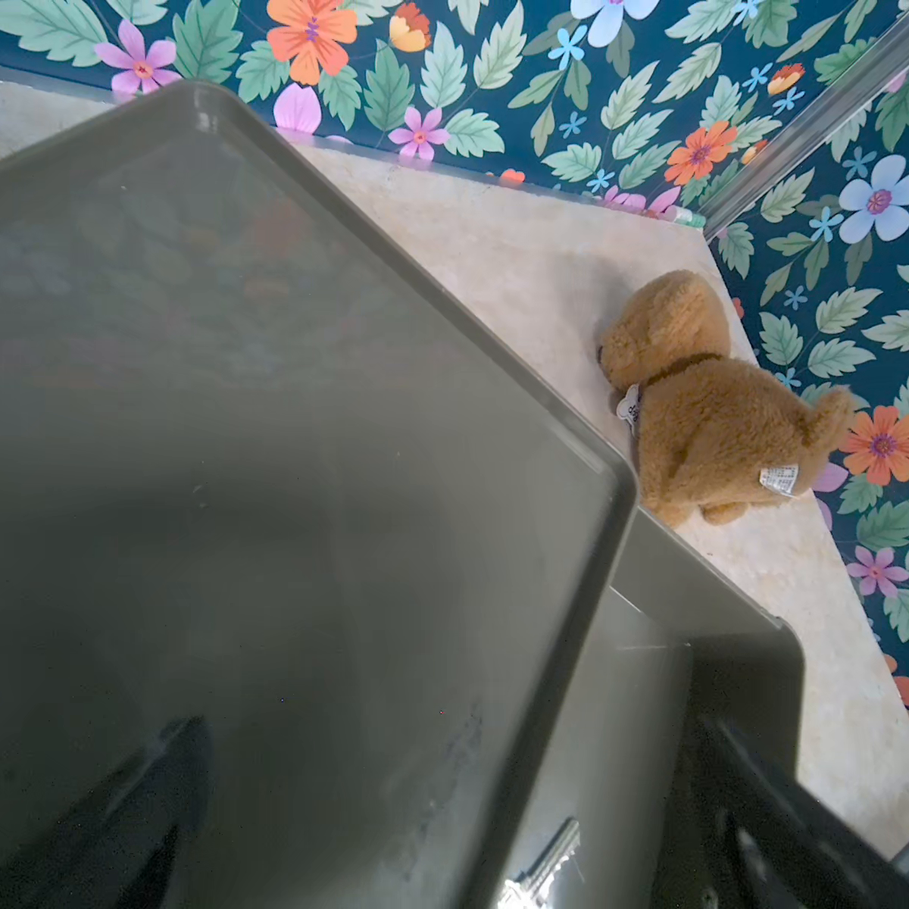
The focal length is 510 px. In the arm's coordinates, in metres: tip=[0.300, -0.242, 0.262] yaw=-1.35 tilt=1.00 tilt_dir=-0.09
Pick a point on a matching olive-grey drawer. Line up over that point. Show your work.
Matching olive-grey drawer: at (723, 621)
Spot straight below the gripper: (388, 740)
Gap right in the image ≈ 0.165 m
Gap up in the image ≈ 0.043 m
Image right, in the arm's axes = (cos(yaw), sin(yaw)) = (cos(-1.35), sin(-1.35)) = (0.219, -0.976)
Image up, in the arm's axes = (-sin(yaw), cos(yaw)) = (0.976, 0.219)
Move = gap right × image right + gap up × image up = 0.165 × (0.219, -0.976) + 0.043 × (0.976, 0.219) = (0.078, -0.152) m
New position = tip + move = (0.300, -0.242) + (0.078, -0.152) = (0.378, -0.394) m
Length of the move = √(0.078² + (-0.152)²) = 0.171 m
Already lined up (within 0.02 m)? 0.171 ≥ 0.02, so no
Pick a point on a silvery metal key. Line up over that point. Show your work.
Silvery metal key: at (542, 862)
Spot straight below the gripper: (388, 740)
Gap right in the image ≈ 0.084 m
Gap up in the image ≈ -0.040 m
Image right, in the arm's axes = (cos(yaw), sin(yaw)) = (cos(-1.35), sin(-1.35)) = (0.219, -0.976)
Image up, in the arm's axes = (-sin(yaw), cos(yaw)) = (0.976, 0.219)
Move = gap right × image right + gap up × image up = 0.084 × (0.219, -0.976) + (-0.040) × (0.976, 0.219) = (-0.021, -0.091) m
New position = tip + move = (0.300, -0.242) + (-0.021, -0.091) = (0.279, -0.333) m
Length of the move = √((-0.021)² + (-0.091)²) = 0.093 m
Already lined up (within 0.02 m)? 0.093 ≥ 0.02, so no
